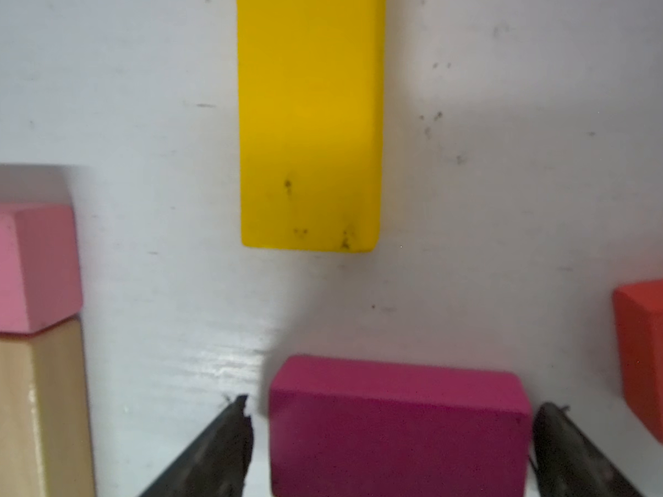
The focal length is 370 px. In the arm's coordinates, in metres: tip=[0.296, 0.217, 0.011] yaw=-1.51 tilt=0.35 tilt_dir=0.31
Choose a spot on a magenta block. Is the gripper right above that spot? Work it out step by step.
Magenta block: at (410, 438)
Going straight down, the gripper lands at: (399, 428)
Error right in the picture ≈ 0.002 m
Error up in the picture ≈ 0.004 m
Picture right, in the arm's axes = (cos(yaw), sin(yaw)) = (cos(-1.51), sin(-1.51)) = (0.061, -0.998)
Picture up, in the arm's axes = (-sin(yaw), cos(yaw)) = (0.998, 0.061)
Move = error right · picture right + error up · picture up = 0.002 · (0.061, -0.998) + 0.004 · (0.998, 0.061) = (0.004, -0.002) m
Goal = tip + move = (0.296, 0.217) + (0.004, -0.002) = (0.300, 0.215) m
Distance to move = √(0.004² + (-0.002)²) = 0.004 m
Lined up (within 0.02 m)? 0.004 < 0.02, so yes
